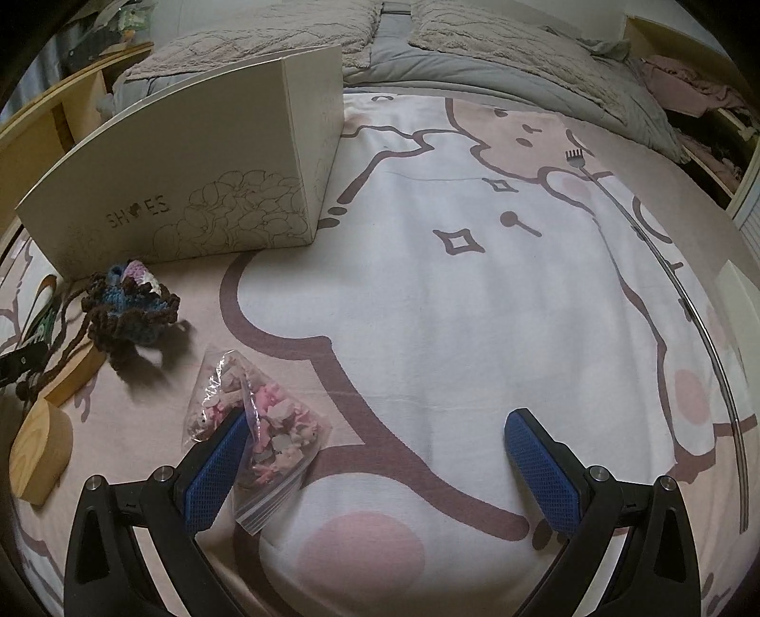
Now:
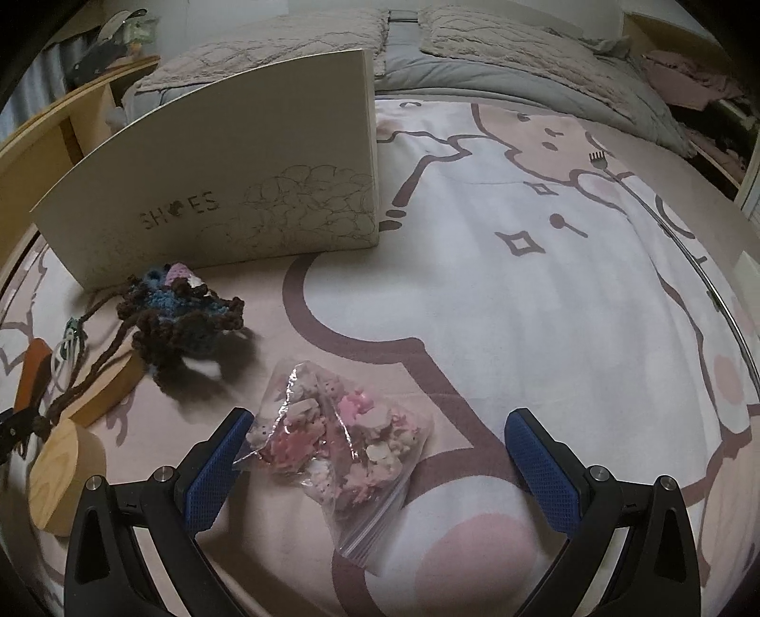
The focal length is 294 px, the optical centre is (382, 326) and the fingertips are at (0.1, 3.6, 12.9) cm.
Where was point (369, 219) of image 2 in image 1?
[301, 219]
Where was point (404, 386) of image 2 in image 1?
[308, 382]
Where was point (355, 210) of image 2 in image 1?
[286, 211]
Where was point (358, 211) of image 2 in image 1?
[289, 212]
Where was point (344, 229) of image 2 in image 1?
[278, 228]
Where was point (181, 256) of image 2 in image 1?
[142, 252]
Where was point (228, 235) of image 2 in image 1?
[179, 234]
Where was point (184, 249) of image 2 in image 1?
[143, 246]
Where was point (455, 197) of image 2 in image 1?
[399, 194]
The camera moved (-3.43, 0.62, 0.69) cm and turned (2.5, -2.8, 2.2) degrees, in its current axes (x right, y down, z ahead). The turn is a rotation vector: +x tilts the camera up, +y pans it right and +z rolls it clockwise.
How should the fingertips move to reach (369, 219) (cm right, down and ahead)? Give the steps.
Same point in image 1: (301, 219)
Lens distortion: too large to triangulate
Depth by eye ≈ 15.4 cm
Right of the camera ≈ -0.7 cm
Down from the camera ≈ -5.8 cm
Offset = (right, down, depth) - fingertips = (-0.7, -5.8, 15.4) - (0.1, 3.6, 12.9) = (-0.8, -9.4, 2.5) cm
Between the fingers? no
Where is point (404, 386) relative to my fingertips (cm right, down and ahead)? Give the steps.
Same point in image 1: (308, 382)
Lens distortion: small
Corrected for the turn = (308, 382) rotated by (-2.5, 2.8, -2.2) degrees = (325, 397)
Parallax in x = 325 - 404 = -79 px
Pixels from centre = 325 - 382 = -57 px
Depth = (focal length * move right - pixels from centre * move ahead) / parallax = (294 * (-3.43) - (-57) * 0.69) / (-79) = (-1008.42 - (-39.33)) / (-79) = -969.09 / (-79) = 12.3 cm
Right of the camera = (x - centre x) * depth / focal length = (404 - 382) * 12.3 / 294 = 0.9 cm
Down from the camera = (y - centre y) * depth / focal length = (386 - 326) * 12.3 / 294 = 2.5 cm
Offset = (right, down, depth) - fingertips = (0.9, 2.5, 12.3) - (0.1, 3.6, 12.9) = (0.8, -1.1, -0.6) cm
Between the fingers? maybe
